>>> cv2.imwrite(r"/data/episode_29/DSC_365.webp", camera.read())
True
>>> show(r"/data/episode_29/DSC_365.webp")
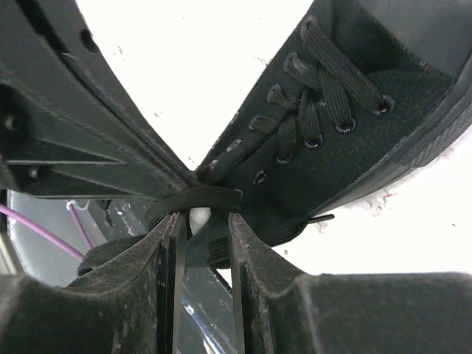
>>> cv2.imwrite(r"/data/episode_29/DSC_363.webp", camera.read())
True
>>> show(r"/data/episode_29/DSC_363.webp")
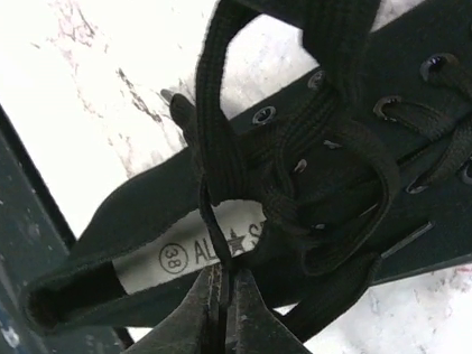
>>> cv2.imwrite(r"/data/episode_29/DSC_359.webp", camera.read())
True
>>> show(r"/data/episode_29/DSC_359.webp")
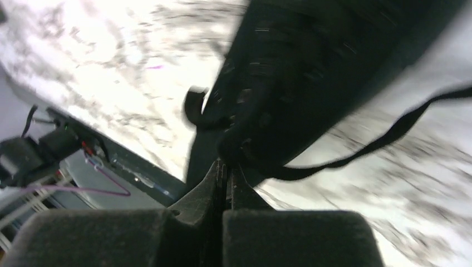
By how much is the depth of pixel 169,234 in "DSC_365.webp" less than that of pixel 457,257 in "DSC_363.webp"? 3.8 centimeters.
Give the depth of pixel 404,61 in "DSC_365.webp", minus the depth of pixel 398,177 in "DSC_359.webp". -4.8 centimeters.
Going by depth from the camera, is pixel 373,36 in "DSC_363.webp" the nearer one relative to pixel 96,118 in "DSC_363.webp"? Yes.
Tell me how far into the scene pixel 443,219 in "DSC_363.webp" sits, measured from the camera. 14.2 centimeters.
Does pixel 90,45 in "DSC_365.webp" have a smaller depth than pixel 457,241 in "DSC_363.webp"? Yes.
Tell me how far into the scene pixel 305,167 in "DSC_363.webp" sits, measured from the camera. 12.8 centimeters.
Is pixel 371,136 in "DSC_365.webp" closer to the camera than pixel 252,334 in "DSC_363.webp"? No.
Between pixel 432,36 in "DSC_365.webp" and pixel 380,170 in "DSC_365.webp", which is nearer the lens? Pixel 432,36 in "DSC_365.webp".
